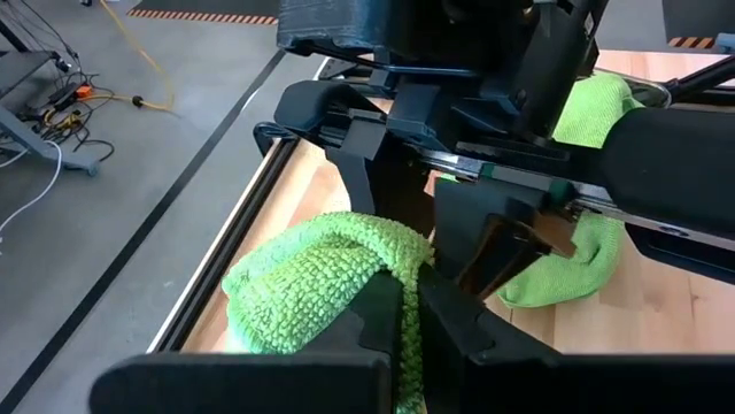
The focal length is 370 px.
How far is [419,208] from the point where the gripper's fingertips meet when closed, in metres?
0.063

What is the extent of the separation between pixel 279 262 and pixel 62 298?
6.372ft

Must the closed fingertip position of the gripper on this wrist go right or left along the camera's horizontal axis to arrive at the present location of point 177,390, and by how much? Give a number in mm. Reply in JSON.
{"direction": "left", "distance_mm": 29}

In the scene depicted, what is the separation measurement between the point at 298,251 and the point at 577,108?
0.342 metres

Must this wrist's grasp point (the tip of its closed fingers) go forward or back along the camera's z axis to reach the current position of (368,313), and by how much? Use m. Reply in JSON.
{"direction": "back", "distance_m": 0.038}

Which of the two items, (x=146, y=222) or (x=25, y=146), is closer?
(x=146, y=222)

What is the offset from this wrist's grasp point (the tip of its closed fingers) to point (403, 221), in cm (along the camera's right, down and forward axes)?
(0.4, -1.4, 5.2)

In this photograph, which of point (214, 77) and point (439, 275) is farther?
point (214, 77)

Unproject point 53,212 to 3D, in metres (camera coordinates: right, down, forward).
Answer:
(-1.594, 0.008, 1.849)

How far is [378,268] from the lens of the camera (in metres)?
0.096

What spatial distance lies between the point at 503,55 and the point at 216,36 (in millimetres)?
3046

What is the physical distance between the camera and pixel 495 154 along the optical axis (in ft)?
0.415

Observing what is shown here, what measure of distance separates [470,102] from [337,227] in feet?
0.200

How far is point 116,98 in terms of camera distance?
7.782 ft

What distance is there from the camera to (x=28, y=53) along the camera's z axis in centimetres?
259.9

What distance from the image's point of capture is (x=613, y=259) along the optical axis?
0.318 m

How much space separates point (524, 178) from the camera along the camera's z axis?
0.115 meters

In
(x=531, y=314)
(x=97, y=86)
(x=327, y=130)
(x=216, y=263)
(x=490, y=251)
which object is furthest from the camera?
(x=97, y=86)

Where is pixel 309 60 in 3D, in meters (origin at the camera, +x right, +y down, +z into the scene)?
(-0.382, -0.933, 2.309)

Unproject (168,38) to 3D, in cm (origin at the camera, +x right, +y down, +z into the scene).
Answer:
(-150.4, -127.6, 273.7)

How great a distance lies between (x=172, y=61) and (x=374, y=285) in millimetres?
3000

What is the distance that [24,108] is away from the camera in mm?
2383

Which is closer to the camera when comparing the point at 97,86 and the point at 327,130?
the point at 327,130

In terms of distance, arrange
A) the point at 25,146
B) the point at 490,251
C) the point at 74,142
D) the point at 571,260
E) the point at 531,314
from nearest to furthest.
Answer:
the point at 490,251
the point at 571,260
the point at 531,314
the point at 25,146
the point at 74,142

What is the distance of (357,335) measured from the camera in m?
0.063

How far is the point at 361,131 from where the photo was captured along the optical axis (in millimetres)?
153

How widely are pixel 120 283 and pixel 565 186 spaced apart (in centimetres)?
184.7
